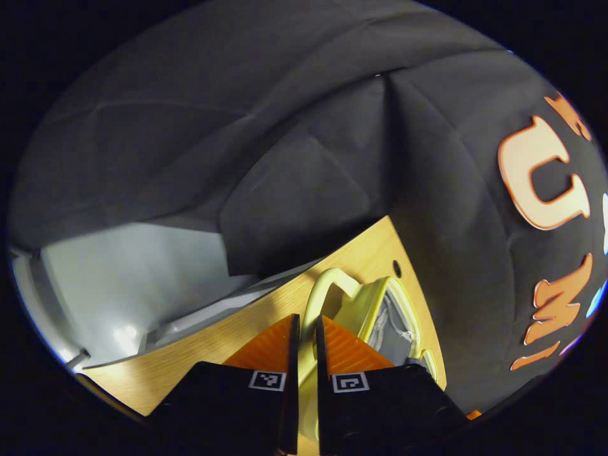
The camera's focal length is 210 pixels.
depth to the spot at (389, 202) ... 67.4 centimetres
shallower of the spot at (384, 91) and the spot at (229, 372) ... the spot at (229, 372)
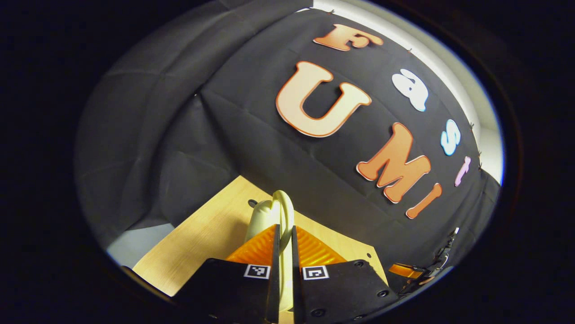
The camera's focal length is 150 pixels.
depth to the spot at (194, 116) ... 61.1 centimetres
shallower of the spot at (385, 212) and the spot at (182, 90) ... the spot at (182, 90)
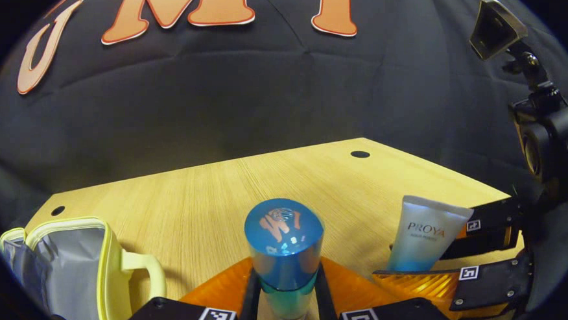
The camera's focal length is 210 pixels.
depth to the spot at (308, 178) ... 46.9 centimetres
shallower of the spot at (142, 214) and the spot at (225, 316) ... the spot at (225, 316)
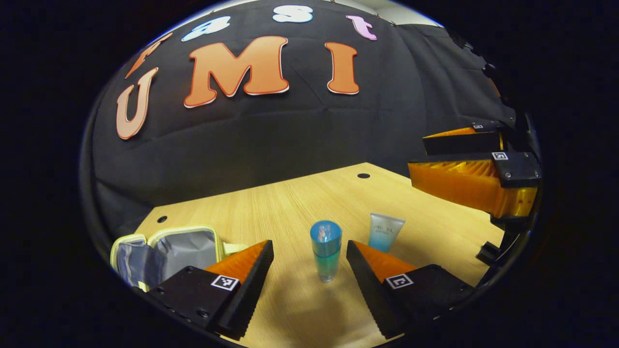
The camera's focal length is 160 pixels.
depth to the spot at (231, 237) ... 36.5 centimetres
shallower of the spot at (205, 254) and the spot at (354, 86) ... the spot at (205, 254)
